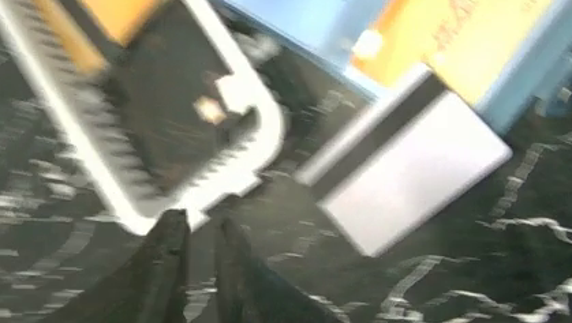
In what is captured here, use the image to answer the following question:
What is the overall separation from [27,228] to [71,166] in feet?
0.21

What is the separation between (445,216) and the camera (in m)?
0.29

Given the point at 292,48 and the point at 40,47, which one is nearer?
the point at 292,48

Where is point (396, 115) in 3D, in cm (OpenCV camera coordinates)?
(5.1, -2.2, 28.6)

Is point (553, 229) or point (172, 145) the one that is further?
point (172, 145)

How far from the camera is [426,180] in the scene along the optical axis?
0.29m

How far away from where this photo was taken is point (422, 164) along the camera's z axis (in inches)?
11.22

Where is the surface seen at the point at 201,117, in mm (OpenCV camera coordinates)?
(-45, -23, 312)

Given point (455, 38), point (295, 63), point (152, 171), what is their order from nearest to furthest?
1. point (455, 38)
2. point (295, 63)
3. point (152, 171)

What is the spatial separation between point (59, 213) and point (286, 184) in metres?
0.17

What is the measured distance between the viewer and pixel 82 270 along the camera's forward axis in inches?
15.06

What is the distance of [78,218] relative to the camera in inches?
14.89

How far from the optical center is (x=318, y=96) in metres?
0.31

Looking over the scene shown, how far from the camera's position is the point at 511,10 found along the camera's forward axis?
260 mm

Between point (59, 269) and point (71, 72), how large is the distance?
14.2 cm

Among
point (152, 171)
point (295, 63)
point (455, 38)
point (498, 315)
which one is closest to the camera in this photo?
point (455, 38)

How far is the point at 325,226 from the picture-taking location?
0.32m

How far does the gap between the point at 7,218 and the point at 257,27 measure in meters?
0.23

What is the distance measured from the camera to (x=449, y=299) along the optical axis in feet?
0.97

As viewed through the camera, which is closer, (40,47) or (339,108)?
(339,108)

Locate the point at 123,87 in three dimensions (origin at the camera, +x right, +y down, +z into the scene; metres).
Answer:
(-0.094, -0.043, 0.334)

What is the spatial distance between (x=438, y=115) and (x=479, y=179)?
0.118ft

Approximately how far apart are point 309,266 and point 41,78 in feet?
0.59
